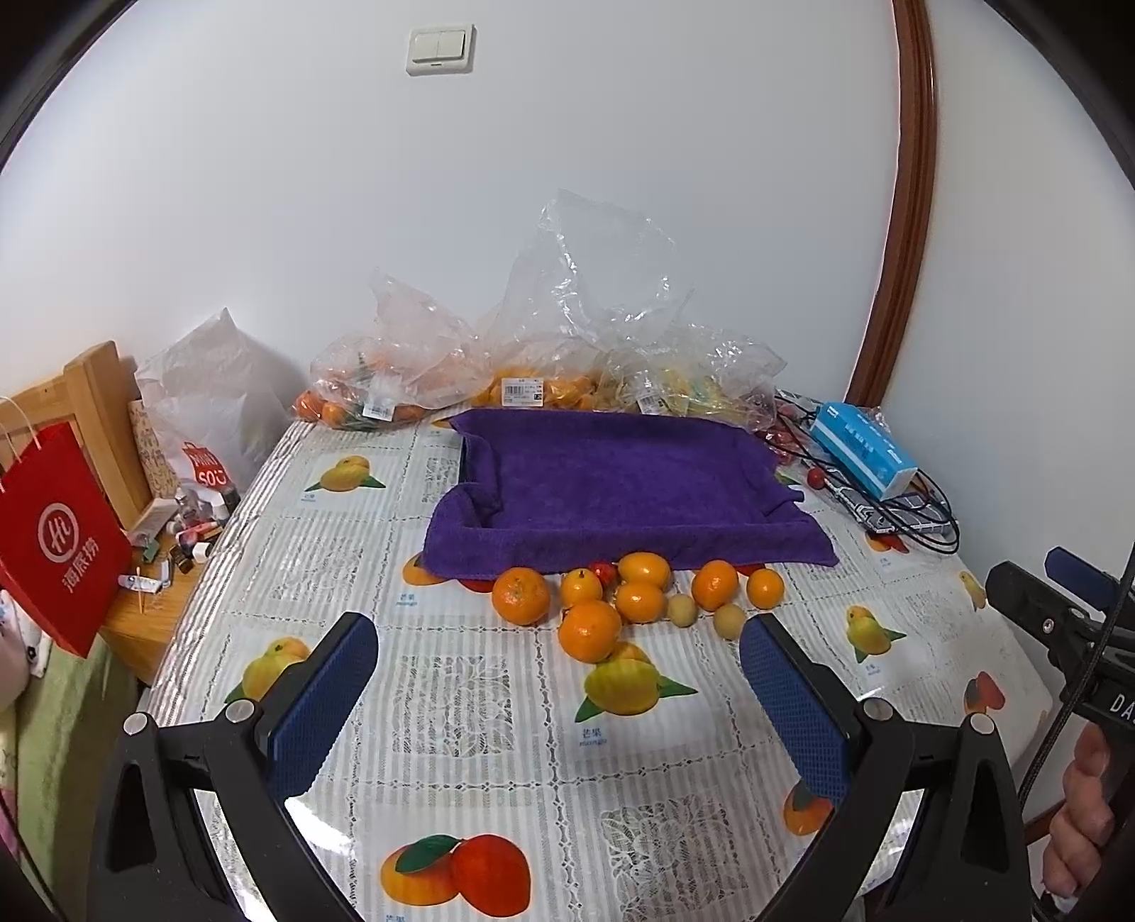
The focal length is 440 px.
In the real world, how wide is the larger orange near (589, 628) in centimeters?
3.9 centimeters
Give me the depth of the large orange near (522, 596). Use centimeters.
29.8 centimeters
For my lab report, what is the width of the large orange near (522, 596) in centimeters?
4.1 centimeters
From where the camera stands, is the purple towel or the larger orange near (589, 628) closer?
the larger orange
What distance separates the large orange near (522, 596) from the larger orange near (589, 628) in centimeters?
5.3 centimeters
